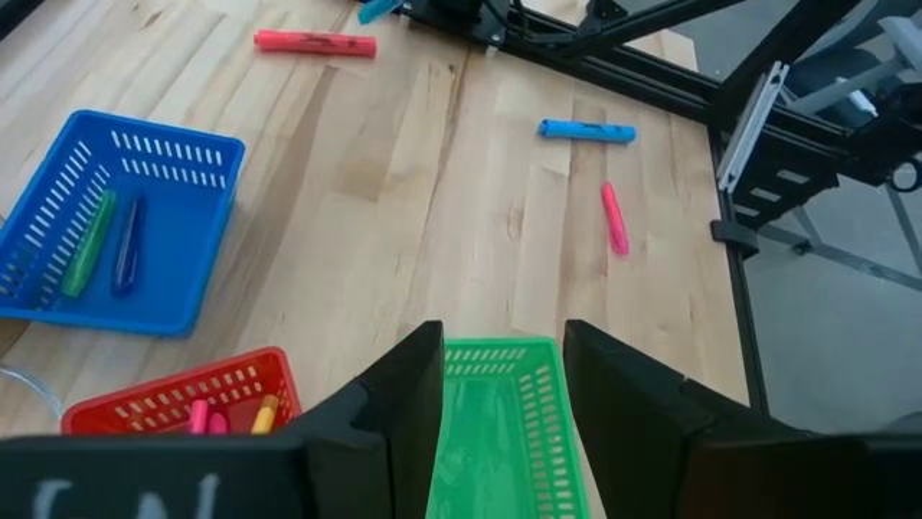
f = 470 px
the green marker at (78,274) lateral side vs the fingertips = left
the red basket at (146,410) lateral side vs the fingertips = left
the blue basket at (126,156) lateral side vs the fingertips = left
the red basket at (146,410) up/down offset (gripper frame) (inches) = down 5
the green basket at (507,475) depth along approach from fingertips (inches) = 7
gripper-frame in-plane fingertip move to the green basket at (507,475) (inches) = right 1; down 8
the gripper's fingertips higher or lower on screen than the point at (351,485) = higher
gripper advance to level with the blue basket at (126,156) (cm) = 26
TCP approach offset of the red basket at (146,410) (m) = 0.13
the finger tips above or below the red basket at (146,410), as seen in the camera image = above
